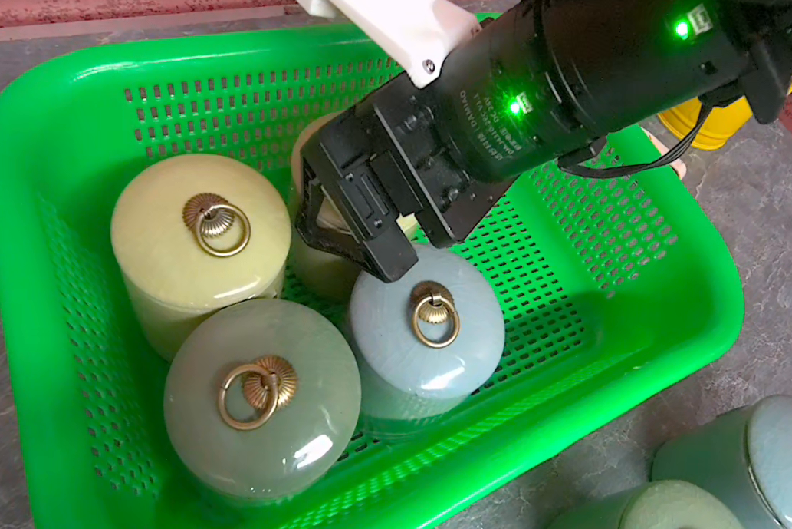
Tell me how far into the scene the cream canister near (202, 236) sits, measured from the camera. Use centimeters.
About 23.2 centimeters.
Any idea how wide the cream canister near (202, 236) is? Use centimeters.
About 7.9 centimeters.
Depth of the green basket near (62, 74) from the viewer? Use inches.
About 10.1 inches.
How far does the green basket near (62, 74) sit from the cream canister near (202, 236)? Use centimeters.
About 11.2 centimeters.
